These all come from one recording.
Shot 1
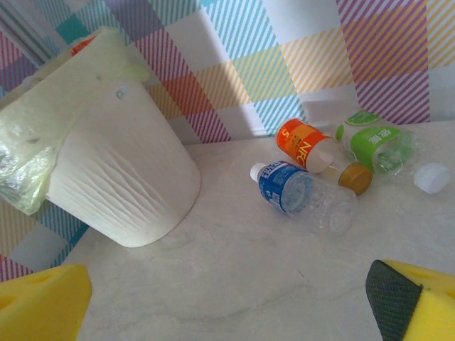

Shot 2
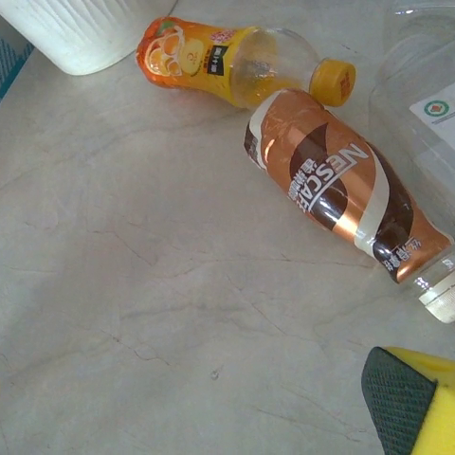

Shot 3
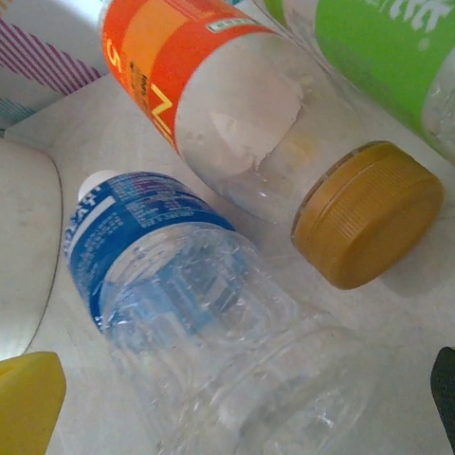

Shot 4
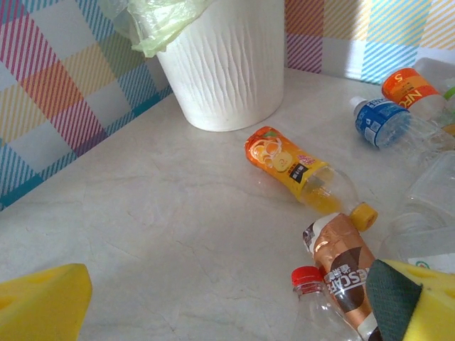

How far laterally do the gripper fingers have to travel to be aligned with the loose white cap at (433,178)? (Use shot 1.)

Laterally, the loose white cap at (433,178) lies away from the gripper tips by 8.7 inches to the right.

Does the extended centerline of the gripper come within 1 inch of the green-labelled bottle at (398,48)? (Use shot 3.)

no

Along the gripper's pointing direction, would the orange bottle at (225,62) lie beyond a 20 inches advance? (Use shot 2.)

no

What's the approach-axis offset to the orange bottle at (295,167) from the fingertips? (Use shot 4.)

Along the tool axis, the orange bottle at (295,167) sits beyond the tool tip by 10.4 inches.

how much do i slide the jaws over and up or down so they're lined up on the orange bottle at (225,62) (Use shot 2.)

In the wrist camera view, aligning the jaws with the orange bottle at (225,62) takes a move of 1.5 inches to the right and 2.4 inches up.

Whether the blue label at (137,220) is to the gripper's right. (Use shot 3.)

no

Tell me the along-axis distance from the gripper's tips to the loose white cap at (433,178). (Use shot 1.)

The approach-axis offset between the TCP and the loose white cap at (433,178) is 7.7 inches.

